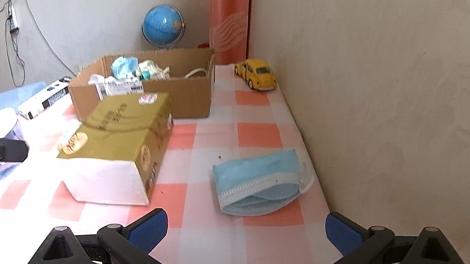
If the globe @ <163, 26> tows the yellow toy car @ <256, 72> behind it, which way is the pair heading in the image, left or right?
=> left
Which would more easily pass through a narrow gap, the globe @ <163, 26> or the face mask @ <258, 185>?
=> the face mask
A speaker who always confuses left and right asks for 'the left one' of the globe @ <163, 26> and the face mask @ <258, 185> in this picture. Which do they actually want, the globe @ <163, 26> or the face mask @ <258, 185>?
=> the face mask
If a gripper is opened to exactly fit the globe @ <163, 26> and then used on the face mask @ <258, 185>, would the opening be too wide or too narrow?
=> too wide
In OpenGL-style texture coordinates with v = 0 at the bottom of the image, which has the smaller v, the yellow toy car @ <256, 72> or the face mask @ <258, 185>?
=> the face mask
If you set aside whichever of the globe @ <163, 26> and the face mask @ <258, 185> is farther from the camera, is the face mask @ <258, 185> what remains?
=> yes
